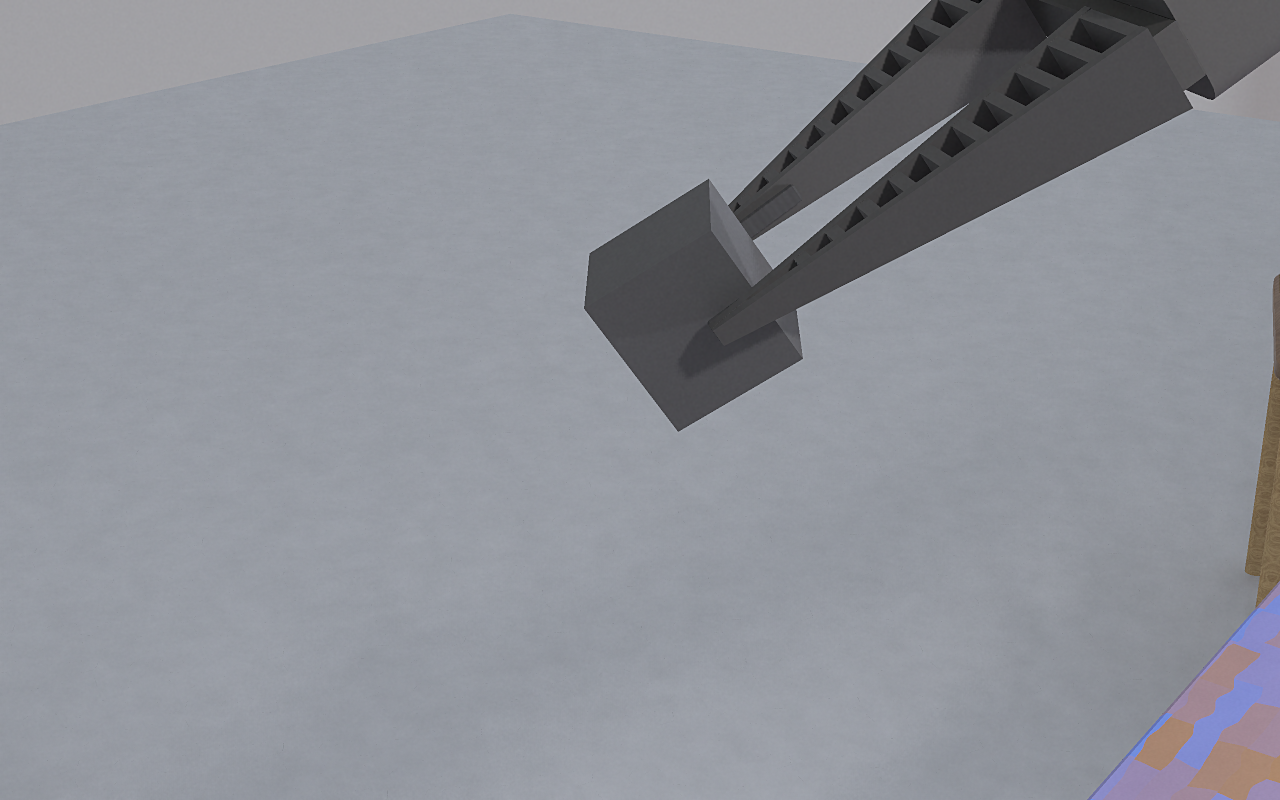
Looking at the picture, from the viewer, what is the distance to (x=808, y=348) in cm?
367.4

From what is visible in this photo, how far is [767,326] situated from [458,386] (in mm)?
3109

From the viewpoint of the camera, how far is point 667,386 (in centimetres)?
38.3

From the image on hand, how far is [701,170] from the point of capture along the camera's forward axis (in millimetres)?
4938

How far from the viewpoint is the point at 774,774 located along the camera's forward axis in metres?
2.272

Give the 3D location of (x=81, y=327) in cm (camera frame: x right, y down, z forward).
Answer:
(-110.1, -14.3, 374.6)

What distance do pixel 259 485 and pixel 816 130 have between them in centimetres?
271.6

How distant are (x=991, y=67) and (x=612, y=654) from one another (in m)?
2.179

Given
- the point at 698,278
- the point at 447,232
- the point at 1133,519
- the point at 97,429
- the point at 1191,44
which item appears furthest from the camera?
the point at 447,232

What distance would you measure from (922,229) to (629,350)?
63 mm

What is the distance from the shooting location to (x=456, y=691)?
2.446m

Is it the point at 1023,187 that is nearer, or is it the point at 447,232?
the point at 1023,187

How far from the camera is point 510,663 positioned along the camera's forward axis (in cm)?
251.6

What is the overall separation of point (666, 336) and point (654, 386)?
1.1 cm

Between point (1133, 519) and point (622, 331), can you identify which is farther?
point (1133, 519)

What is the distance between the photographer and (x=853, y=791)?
223.9 cm

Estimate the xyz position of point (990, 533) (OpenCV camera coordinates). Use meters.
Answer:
(0.536, 0.204, 2.904)

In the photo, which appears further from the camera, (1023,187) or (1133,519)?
(1133,519)

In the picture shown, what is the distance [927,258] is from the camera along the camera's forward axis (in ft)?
13.888

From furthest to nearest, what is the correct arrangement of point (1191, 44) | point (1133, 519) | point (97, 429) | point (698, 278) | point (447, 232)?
point (447, 232), point (97, 429), point (1133, 519), point (698, 278), point (1191, 44)

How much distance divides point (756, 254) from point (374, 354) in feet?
10.725

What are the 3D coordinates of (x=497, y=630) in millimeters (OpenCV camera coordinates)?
(-195, 315, 2600)

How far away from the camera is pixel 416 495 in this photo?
3.014 m
